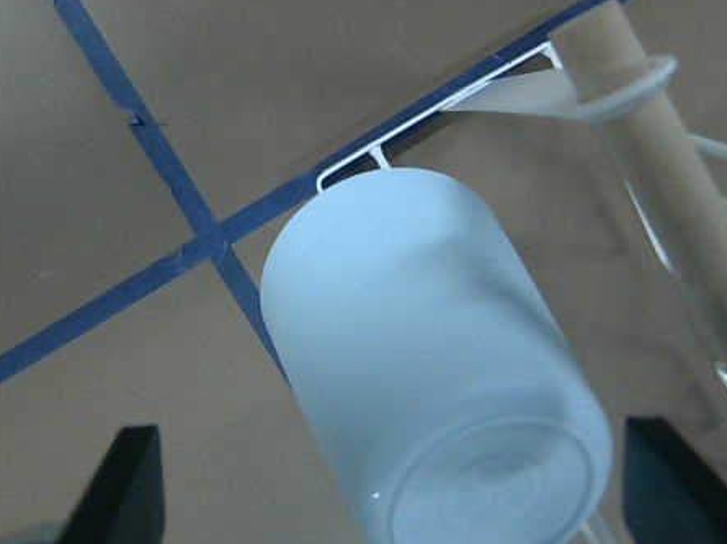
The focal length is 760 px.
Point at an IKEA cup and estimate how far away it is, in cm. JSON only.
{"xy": [453, 414], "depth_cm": 14.8}
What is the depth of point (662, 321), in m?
0.308
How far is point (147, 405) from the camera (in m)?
0.309
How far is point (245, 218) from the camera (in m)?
0.304
